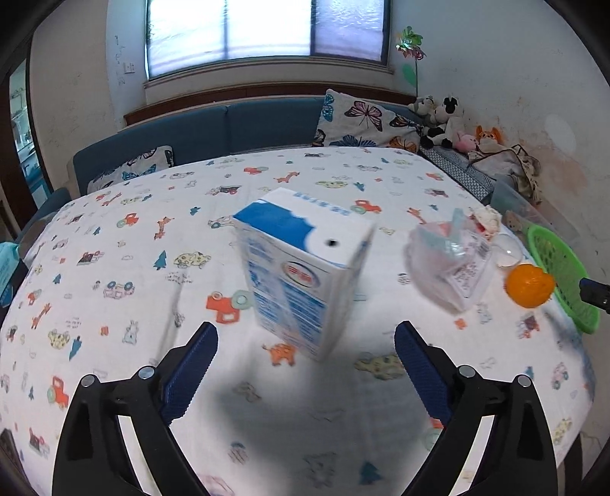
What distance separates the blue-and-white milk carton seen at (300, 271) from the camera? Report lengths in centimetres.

10.7 cm

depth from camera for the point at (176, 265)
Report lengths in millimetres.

235 mm

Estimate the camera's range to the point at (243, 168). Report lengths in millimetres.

408 mm

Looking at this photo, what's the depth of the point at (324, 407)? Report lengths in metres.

0.141 m

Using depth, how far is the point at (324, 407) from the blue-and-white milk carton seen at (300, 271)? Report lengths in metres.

0.105 m

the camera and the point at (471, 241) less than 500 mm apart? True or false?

true

